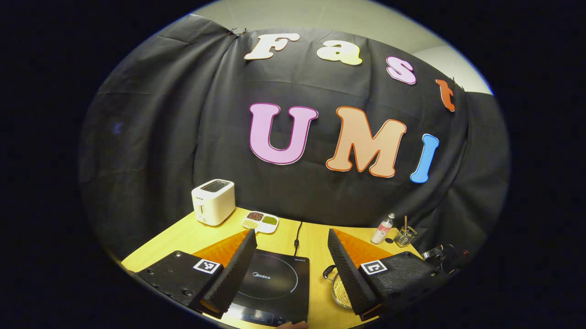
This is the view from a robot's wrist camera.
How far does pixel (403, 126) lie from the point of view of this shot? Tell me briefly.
Maybe 0.509 meters.

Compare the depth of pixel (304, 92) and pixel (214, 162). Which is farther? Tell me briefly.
Pixel (214, 162) lies farther out.

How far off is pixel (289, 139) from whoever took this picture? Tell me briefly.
About 0.602 meters from the camera.

